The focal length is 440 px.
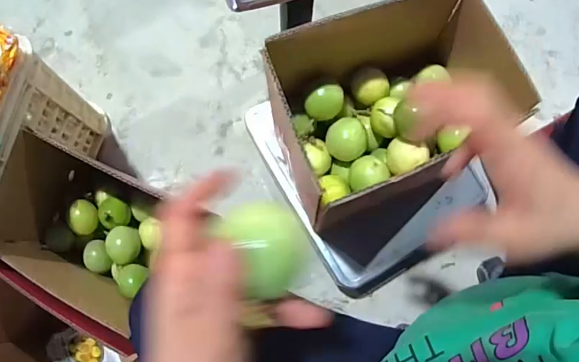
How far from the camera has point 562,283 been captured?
33.4 centimetres

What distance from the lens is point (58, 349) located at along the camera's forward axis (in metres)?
0.684

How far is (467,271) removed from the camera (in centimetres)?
75.2

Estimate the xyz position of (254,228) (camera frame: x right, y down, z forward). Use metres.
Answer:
(-0.019, 0.026, 0.245)

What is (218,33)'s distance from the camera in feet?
2.836

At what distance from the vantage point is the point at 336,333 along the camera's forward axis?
0.423m

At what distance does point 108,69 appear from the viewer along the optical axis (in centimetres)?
85.4

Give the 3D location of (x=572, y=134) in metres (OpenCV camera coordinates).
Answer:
(0.317, -0.046, 0.421)

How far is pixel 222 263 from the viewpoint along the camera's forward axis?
217mm

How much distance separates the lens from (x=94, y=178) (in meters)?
0.713

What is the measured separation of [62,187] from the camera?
68.6 centimetres
